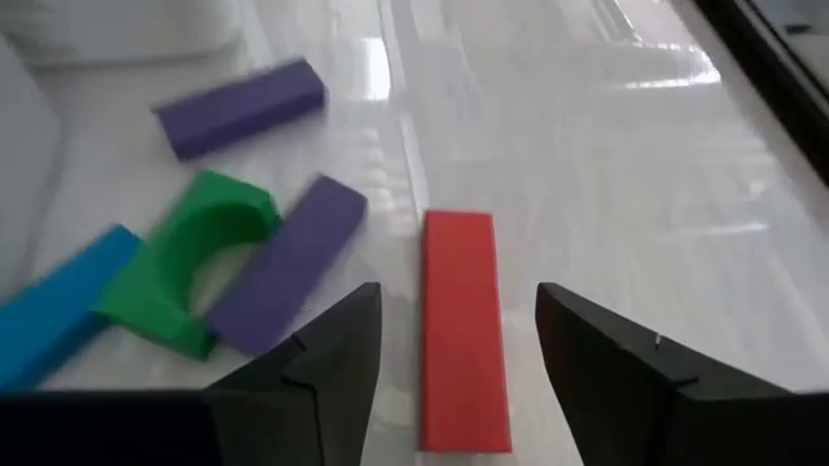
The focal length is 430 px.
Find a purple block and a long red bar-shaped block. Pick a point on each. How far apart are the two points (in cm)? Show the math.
Purple block: at (251, 315), depth: about 15.2 cm
Long red bar-shaped block: at (464, 383), depth: about 14.9 cm
Difference across the image: about 7.9 cm
Depth difference = 15.2 - 14.9 = 0.3 cm
Distance = sqrt(difference across the image^2 + depth difference^2) = sqrt(7.9^2 + 0.3^2) = 7.9 cm
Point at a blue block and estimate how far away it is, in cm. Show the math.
Pixel: (49, 324)
Edges: (41, 279), (90, 338)
Size in the image = sqrt((90 - 41)^2 + (338 - 279)^2) = 77 px
Physical size: about 2.6 cm
Depth = focal length * physical size / size in the image = 430 * 2.6 / 77 = 14.5 cm
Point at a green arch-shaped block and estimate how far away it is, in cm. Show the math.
Pixel: (223, 215)
Edges: (147, 338), (233, 179)
Size in the image = sqrt((233 - 147)^2 + (338 - 179)^2) = 181 px
Physical size: about 6.2 cm
Depth = focal length * physical size / size in the image = 430 * 6.2 / 181 = 14.7 cm
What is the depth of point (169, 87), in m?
0.221
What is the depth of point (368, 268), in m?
0.182
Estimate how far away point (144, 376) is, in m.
0.152
